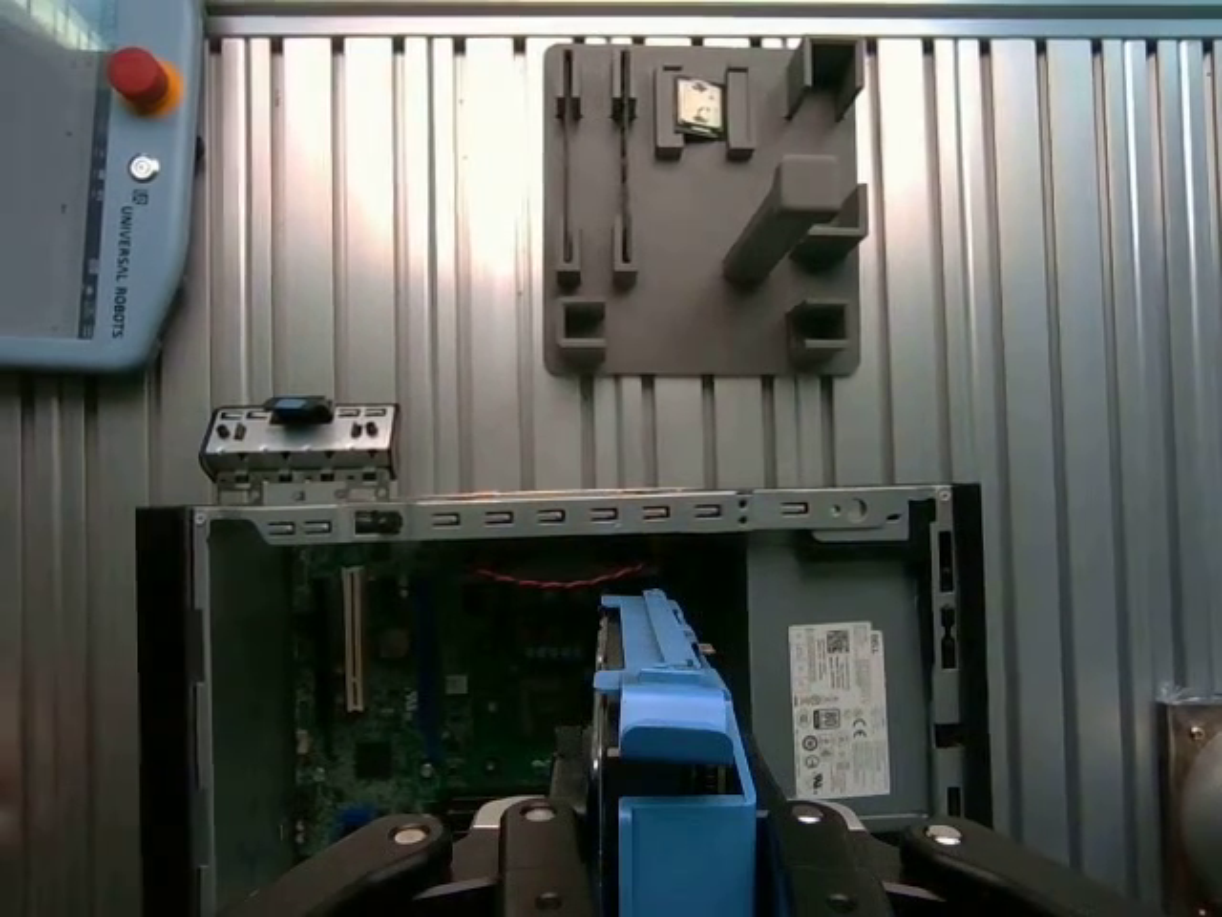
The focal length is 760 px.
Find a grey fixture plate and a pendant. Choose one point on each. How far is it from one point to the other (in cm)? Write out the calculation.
Grey fixture plate: at (697, 213), depth ≈ 49.4 cm
Pendant: at (96, 172), depth ≈ 45.5 cm
Difference across the image ≈ 37.1 cm
Depth difference = 49.4 - 45.5 = 3.9 cm
Total distance = sqrt(difference across the image^2 + depth difference^2) = sqrt(37.1^2 + 3.9^2) = 37.3 cm
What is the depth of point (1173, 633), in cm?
50.6
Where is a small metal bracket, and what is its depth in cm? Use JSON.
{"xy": [298, 440], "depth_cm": 35.5}
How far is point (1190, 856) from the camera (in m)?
0.49
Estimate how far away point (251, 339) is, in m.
0.49
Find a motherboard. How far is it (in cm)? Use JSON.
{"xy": [480, 669], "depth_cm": 46.8}
